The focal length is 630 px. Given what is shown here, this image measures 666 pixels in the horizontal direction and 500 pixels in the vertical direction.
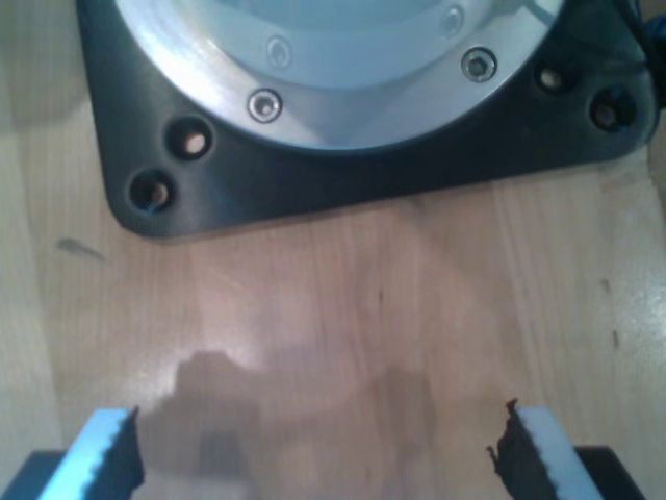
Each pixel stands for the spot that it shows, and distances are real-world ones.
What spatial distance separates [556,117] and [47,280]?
0.476 ft

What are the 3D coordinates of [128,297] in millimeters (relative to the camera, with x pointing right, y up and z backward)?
(-56, -12, -175)

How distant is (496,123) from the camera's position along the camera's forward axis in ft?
0.51

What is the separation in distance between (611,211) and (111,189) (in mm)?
135

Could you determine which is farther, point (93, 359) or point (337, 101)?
point (93, 359)

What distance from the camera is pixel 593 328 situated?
173 millimetres

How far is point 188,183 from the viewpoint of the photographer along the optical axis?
171 mm

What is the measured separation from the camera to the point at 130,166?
17.1 cm

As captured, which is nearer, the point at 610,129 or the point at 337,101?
the point at 337,101

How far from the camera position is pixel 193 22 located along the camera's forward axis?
156 mm

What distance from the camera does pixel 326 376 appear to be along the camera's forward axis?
0.568 ft

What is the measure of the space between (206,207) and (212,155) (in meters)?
0.01

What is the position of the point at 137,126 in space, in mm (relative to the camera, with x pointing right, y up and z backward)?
(-53, 34, -171)

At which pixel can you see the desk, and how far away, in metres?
(343, 311), 0.174 metres

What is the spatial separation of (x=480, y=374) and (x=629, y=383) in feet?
0.13

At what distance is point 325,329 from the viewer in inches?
6.83

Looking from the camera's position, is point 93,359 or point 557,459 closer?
point 557,459

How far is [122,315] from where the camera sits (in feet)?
0.57
